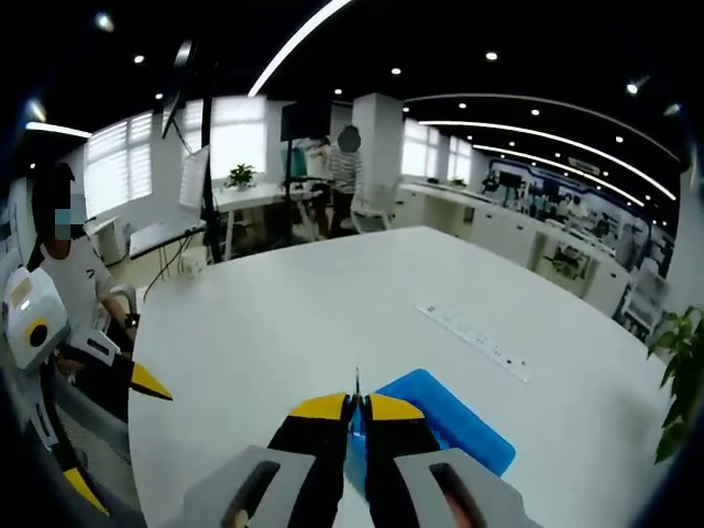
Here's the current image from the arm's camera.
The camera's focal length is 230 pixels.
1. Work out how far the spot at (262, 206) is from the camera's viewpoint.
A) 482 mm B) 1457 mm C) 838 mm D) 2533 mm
D
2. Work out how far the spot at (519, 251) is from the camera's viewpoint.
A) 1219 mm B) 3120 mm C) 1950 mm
C
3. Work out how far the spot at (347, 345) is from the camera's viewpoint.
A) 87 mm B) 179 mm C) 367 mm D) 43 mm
C
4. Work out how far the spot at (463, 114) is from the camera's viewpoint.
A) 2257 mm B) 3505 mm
B
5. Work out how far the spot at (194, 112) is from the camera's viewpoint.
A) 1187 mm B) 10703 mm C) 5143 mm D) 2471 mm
D
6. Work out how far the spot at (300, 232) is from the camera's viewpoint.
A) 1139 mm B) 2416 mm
B
